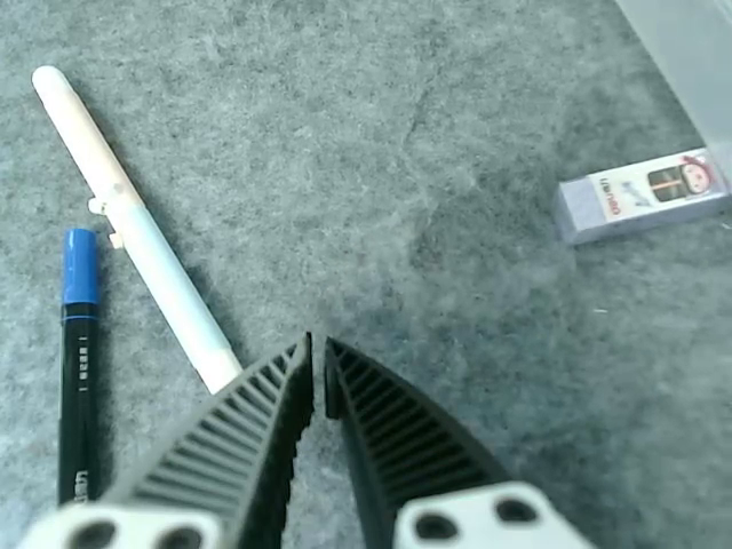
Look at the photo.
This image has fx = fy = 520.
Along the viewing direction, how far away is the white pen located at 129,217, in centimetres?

Depth: 17.5 cm.

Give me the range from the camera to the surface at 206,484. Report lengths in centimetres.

I'd estimate 8.1 cm.

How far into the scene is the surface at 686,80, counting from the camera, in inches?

The depth is 6.5 in.

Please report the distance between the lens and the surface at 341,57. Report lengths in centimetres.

Approximately 19.4 cm.

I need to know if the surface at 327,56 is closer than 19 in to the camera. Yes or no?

Yes

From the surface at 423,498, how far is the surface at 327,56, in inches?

About 6.6 in.

